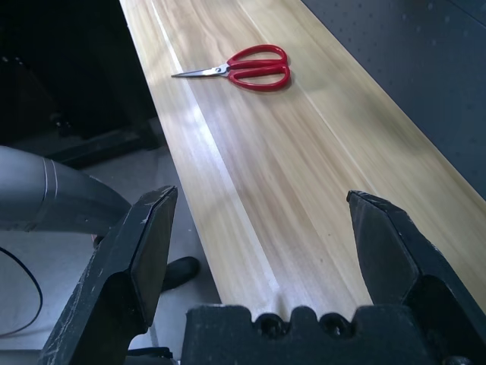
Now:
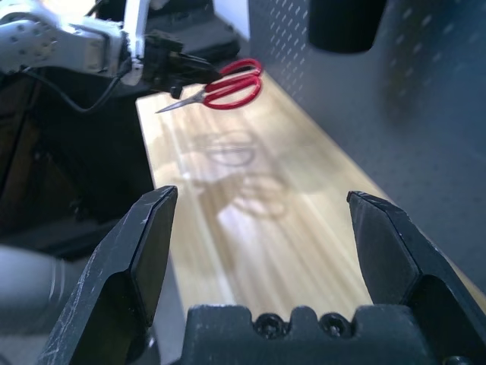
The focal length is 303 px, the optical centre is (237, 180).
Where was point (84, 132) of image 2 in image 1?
[57, 33]
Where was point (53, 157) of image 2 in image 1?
[25, 61]
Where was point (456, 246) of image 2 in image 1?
[451, 140]
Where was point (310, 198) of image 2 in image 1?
[309, 96]
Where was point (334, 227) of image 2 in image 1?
[332, 124]
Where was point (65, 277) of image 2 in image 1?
[57, 178]
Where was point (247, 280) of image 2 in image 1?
[245, 173]
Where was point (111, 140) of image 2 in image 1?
[88, 44]
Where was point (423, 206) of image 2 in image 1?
[425, 102]
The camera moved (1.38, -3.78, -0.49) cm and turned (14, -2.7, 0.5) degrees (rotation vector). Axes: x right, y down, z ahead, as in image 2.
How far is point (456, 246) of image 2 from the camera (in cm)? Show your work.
In image 1: (451, 140)
Lens distortion: small
Without the rotation = (451, 140) rotated by (-14, 2.7, -0.5) degrees = (472, 212)
Parallax in y = 212 - 246 = -34 px
Pixels from centre = 212 - 180 = 32 px
Depth = (focal length * move down - pixels from centre * move ahead) / parallax = (303 * (-3.78) - 32 * (-0.49)) / (-34) = (-1145.34 - (-15.68)) / (-34) = -1129.66 / (-34) = 33.2 cm
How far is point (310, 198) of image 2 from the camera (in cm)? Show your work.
In image 1: (309, 96)
Lens distortion: small
Without the rotation = (309, 96) rotated by (-14, 2.7, -0.5) degrees = (321, 171)
Parallax in y = 171 - 198 = -27 px
Pixels from centre = 171 - 180 = -9 px
Depth = (focal length * move down - pixels from centre * move ahead) / parallax = (303 * (-3.78) - (-9) * (-0.49)) / (-27) = (-1145.34 - 4.41) / (-27) = -1149.75 / (-27) = 42.6 cm
